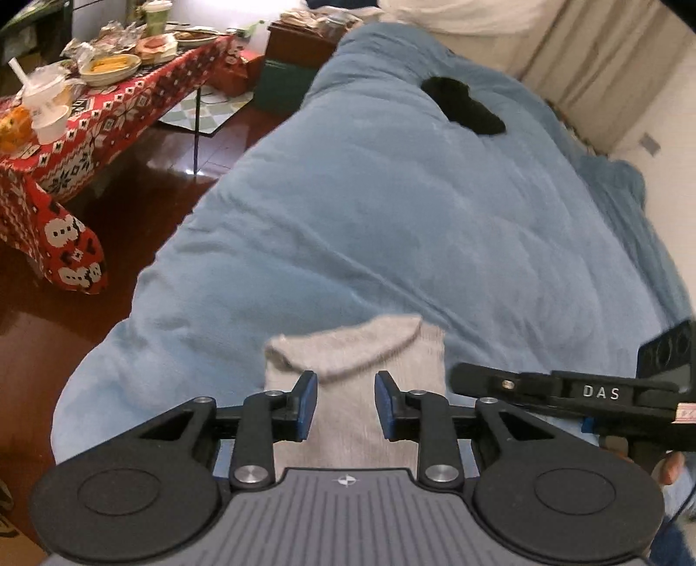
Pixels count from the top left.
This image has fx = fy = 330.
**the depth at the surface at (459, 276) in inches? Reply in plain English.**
Measured from the camera, the surface at (459, 276) is 15.8 inches away.

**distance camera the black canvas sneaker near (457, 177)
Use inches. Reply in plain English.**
The camera can't see the black canvas sneaker from here.

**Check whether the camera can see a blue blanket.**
Yes

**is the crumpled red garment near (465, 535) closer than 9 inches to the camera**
The camera can't see the crumpled red garment from here.

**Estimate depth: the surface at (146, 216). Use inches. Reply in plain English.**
The range from the camera to the surface at (146, 216) is 41.6 inches.

